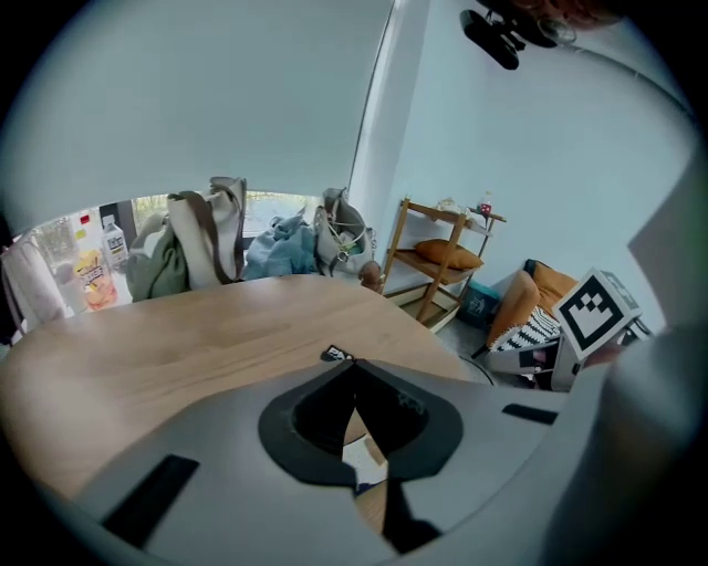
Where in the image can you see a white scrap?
[362, 458]

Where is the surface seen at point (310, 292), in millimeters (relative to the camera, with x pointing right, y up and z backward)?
(-88, -26, -346)

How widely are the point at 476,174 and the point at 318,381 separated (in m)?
1.634

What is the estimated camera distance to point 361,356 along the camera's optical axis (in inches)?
9.14

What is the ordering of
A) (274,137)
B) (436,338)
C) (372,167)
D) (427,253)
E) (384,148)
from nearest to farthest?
1. (436,338)
2. (274,137)
3. (384,148)
4. (372,167)
5. (427,253)

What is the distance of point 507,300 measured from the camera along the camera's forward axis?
2.799 feet

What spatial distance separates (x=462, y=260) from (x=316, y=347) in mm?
865

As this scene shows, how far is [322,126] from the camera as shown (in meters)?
0.481

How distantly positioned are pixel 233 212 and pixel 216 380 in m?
0.418

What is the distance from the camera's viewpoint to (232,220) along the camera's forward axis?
0.389 meters

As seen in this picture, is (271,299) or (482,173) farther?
(482,173)

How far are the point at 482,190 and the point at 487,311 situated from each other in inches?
37.46

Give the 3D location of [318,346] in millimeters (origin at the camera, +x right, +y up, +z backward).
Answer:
(-50, -98, -233)

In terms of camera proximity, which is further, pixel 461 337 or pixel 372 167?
pixel 461 337

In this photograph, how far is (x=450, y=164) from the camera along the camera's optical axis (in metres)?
0.744

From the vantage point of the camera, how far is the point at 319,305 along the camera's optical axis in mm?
314

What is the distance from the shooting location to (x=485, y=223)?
1.920ft

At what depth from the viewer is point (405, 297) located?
42.68 inches
